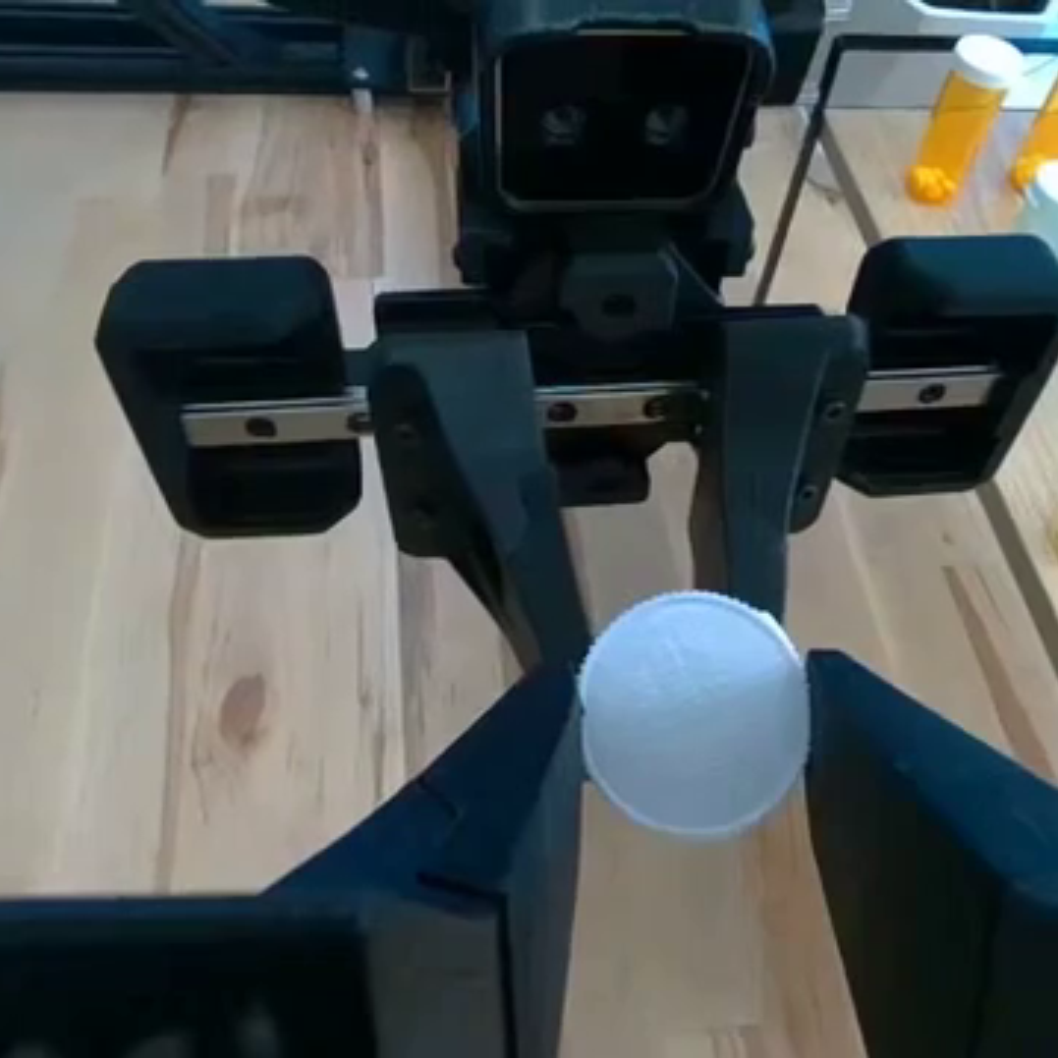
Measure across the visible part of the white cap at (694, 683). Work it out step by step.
Actual span ~ 2.6 cm
Opposite edges: (694, 593), (694, 838)
Apparent span = 838 - 593 = 245 px
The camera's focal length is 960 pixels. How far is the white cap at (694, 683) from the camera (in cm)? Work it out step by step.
Distance from the camera = focal length * actual span / apparent span = 960 * 2.6 / 245 = 10.2 cm
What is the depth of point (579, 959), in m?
0.356
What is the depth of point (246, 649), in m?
0.410
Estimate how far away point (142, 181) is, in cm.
56.8
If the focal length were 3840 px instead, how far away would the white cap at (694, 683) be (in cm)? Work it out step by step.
Distance from the camera = focal length * actual span / apparent span = 3840 * 2.6 / 245 = 40.8 cm
